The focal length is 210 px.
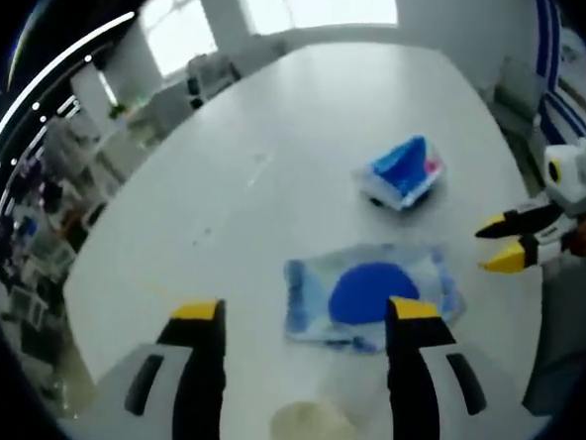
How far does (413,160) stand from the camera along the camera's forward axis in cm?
27.8

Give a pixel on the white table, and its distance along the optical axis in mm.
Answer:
[274, 160], 427 mm

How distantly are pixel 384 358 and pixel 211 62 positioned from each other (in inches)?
98.22

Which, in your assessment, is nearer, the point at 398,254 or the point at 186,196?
the point at 398,254

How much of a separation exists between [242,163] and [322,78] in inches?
21.30

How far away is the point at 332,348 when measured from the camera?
0.679ft

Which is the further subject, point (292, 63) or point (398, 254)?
point (292, 63)

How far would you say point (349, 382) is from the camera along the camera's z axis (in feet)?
0.582

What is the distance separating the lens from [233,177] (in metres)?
0.425

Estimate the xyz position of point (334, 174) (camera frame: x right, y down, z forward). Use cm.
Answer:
(7.3, -8.0, 36.3)

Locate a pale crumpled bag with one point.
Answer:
(312, 427)

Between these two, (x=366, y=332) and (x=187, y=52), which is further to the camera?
(x=187, y=52)

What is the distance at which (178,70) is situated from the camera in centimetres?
269.2

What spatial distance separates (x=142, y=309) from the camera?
0.286 m

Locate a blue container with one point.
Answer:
[403,172]

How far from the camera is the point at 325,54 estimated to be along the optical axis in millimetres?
1015

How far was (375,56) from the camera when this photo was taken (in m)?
0.839

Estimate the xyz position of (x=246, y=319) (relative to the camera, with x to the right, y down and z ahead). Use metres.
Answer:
(-0.061, 0.130, 0.250)

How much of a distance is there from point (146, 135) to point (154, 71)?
1626 millimetres

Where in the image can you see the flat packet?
[371, 294]

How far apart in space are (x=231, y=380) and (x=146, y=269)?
270 mm
